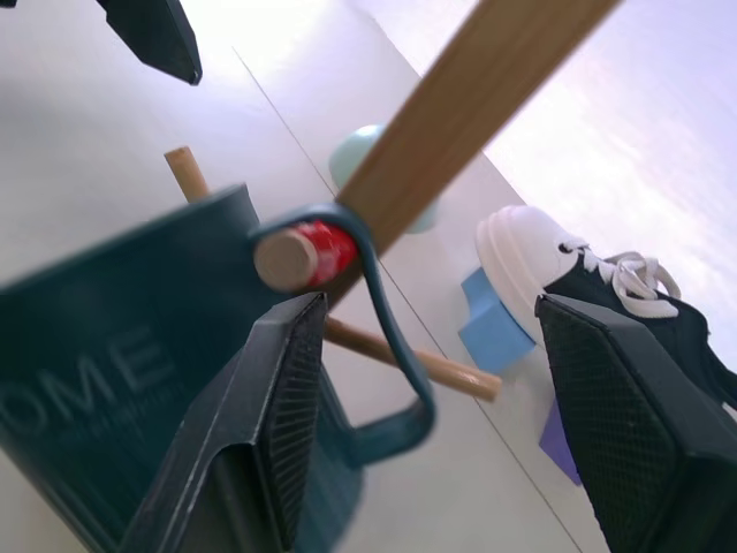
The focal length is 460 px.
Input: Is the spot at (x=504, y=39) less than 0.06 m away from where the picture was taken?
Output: no
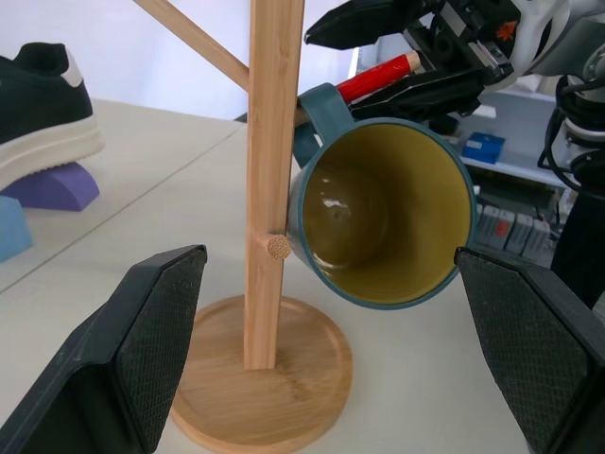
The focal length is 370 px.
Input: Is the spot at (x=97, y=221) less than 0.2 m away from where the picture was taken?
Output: no
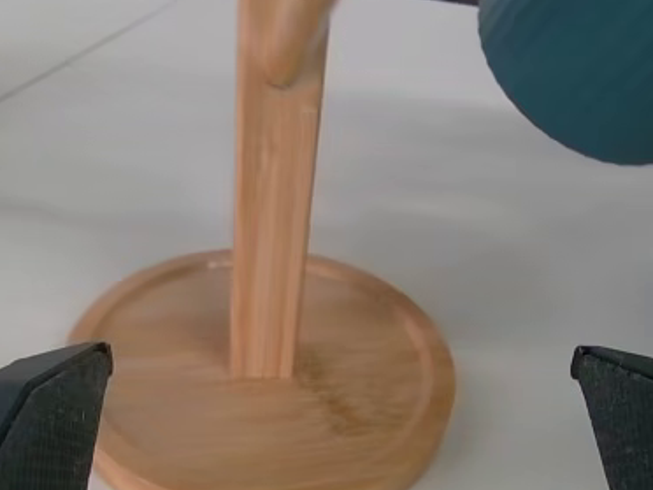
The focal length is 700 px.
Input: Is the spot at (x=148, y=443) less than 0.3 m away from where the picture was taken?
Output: yes
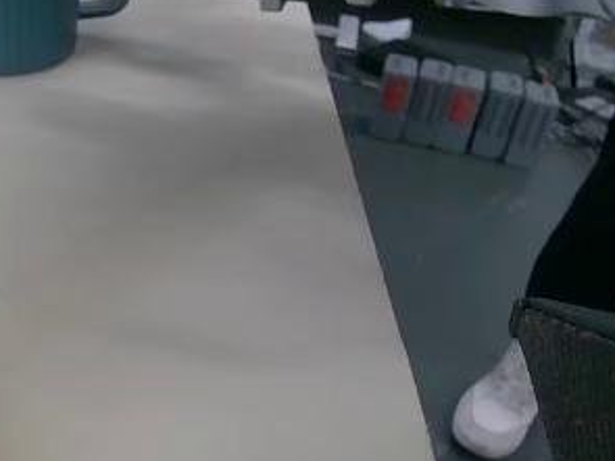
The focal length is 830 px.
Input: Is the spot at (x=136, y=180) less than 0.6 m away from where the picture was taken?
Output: yes
